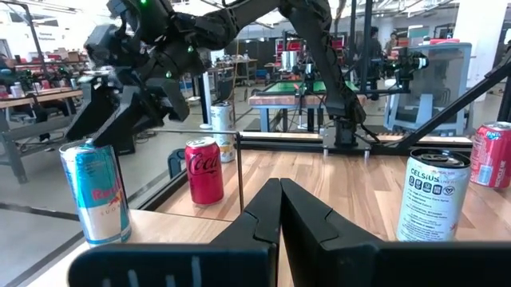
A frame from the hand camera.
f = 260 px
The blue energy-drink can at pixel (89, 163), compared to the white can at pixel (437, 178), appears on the left side in the image.
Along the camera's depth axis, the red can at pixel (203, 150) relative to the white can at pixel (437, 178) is farther.
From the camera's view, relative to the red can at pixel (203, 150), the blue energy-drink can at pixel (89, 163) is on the left.
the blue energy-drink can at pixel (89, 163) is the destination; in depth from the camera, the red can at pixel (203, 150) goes closer
